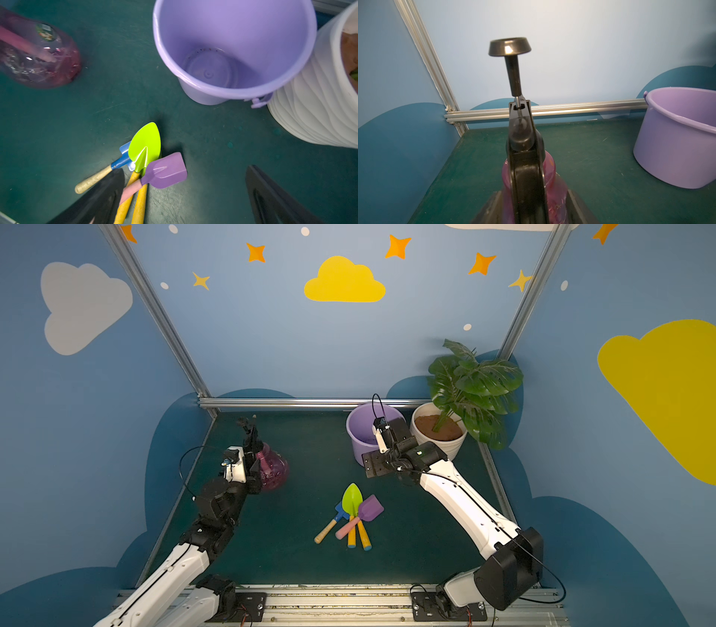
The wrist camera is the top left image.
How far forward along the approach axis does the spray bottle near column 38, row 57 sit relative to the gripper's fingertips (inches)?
8.1
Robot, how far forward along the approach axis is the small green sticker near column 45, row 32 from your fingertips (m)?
0.223
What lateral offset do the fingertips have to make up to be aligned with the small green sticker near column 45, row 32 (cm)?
27.6 left
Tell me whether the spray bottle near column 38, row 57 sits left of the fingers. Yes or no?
yes
